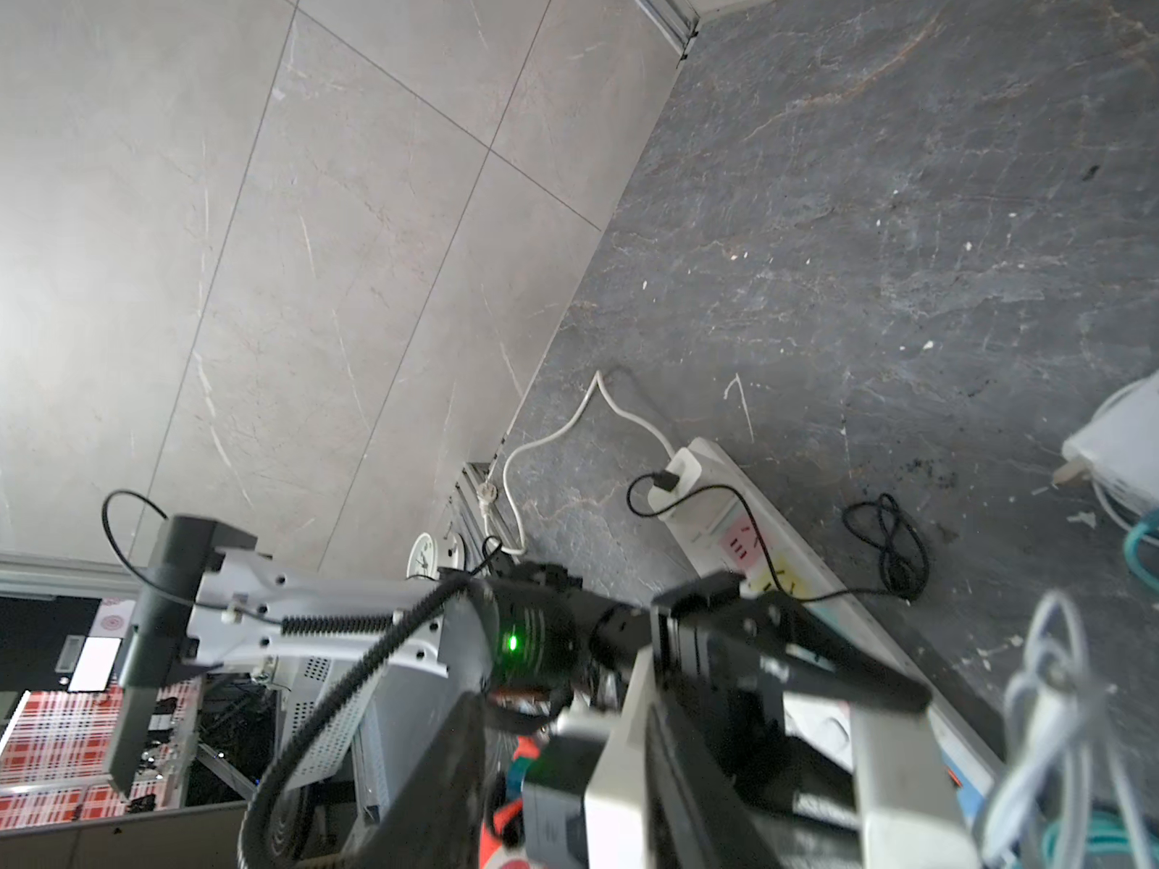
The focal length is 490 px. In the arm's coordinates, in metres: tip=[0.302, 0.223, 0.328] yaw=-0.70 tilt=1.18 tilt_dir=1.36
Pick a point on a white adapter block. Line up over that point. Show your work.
White adapter block: pixel (1142, 450)
Spot straight below the gripper: (559, 712)
Gap right in the image ≈ 0.107 m
Gap up in the image ≈ 0.102 m
Image right, in the arm's axes = (cos(yaw), sin(yaw)) = (cos(-0.70), sin(-0.70)) = (0.765, -0.644)
Image up, in the arm's axes = (-sin(yaw), cos(yaw)) = (0.644, 0.765)
Move = gap right * image right + gap up * image up = 0.107 * (0.765, -0.644) + 0.102 * (0.644, 0.765) = (0.148, 0.009) m
New position = tip + move = (0.302, 0.223) + (0.148, 0.009) = (0.450, 0.232) m
Length of the move = sqrt(0.148^2 + 0.009^2) = 0.148 m
Lined up before moving (within 0.02 m)? 0.148 >= 0.02, so no
